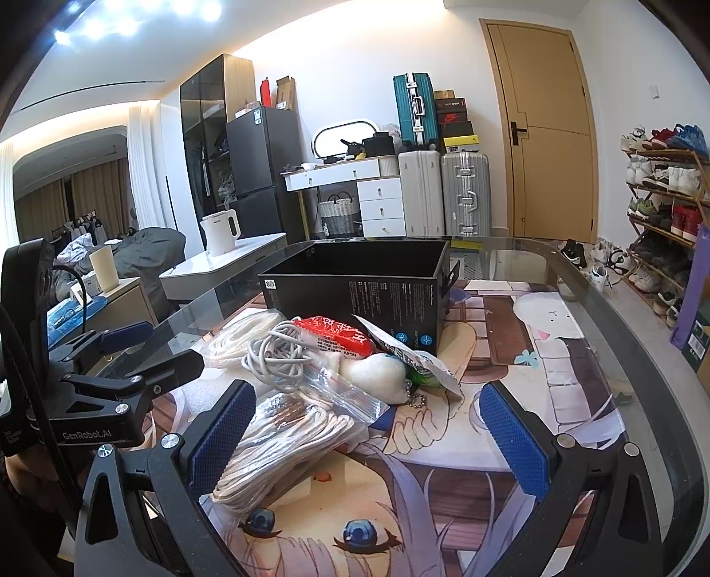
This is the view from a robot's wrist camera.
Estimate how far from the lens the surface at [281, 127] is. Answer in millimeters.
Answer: About 2023 mm.
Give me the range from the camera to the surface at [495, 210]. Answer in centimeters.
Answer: About 211 cm.
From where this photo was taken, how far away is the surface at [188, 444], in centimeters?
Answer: About 6 cm.
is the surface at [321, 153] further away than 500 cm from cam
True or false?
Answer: False.
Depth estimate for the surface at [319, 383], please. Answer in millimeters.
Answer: About 171 mm.
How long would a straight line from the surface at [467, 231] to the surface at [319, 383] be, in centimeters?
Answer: About 191 cm.
